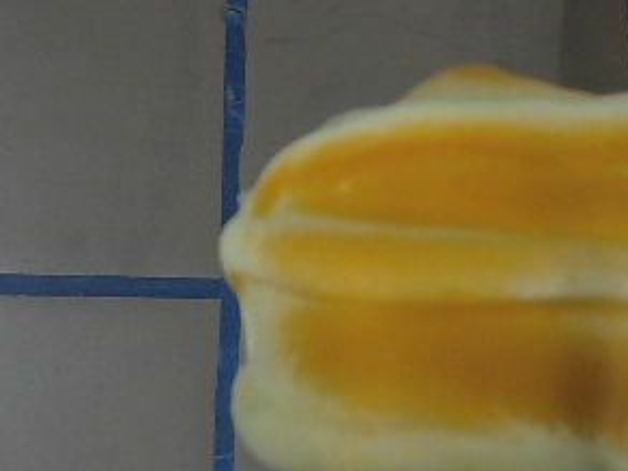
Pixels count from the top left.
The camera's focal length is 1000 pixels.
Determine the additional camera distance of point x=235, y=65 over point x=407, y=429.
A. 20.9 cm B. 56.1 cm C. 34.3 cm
C.

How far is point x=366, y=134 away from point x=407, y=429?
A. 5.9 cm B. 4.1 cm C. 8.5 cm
B.

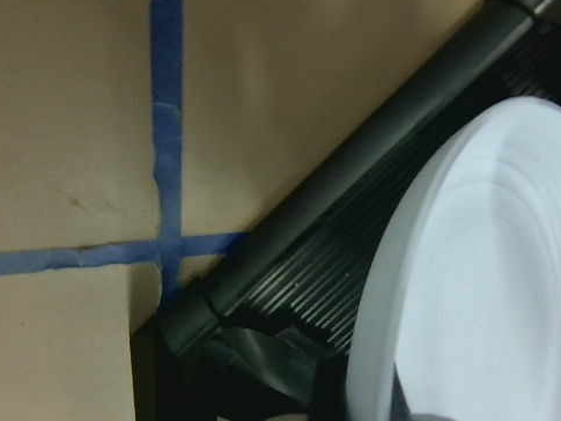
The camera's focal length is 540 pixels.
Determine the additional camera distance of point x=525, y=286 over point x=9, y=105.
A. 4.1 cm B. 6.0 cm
B.

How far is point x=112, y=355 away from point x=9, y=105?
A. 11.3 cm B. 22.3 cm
A.

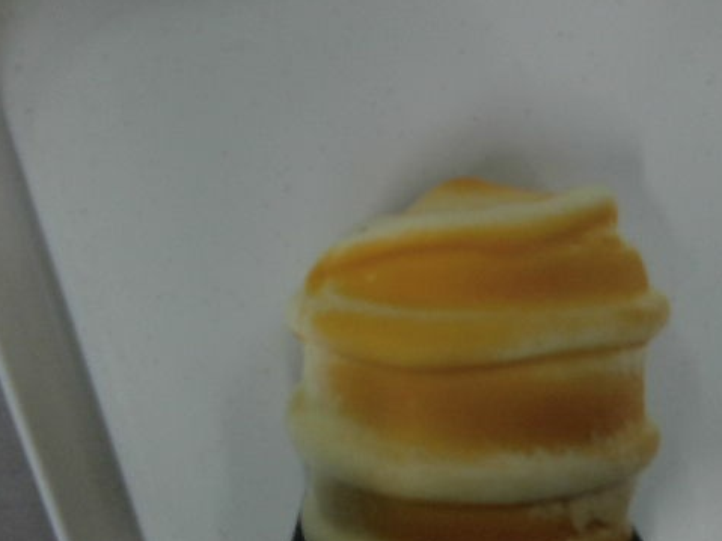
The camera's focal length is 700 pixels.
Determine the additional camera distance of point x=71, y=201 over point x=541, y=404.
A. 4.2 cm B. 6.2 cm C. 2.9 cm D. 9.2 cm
C.

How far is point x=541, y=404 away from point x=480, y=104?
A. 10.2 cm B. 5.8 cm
B.

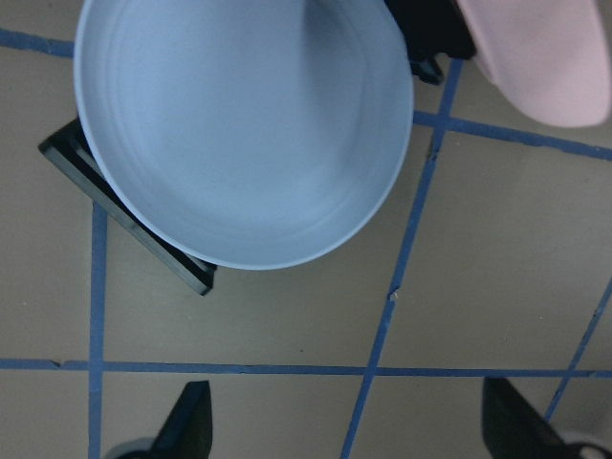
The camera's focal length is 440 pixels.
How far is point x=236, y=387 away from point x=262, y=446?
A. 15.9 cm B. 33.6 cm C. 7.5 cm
C.

